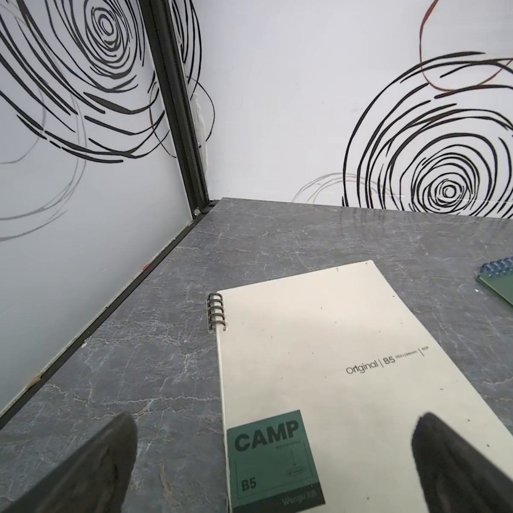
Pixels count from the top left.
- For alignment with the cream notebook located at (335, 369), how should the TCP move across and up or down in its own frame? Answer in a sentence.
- Aligning the claw with the cream notebook located at (335, 369) in the gripper's frame takes 4.8 cm right and 9.4 cm down.
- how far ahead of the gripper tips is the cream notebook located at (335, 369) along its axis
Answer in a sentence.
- In the pointing direction, the distance still to close between the jaws and the cream notebook located at (335, 369) is 11.0 cm.
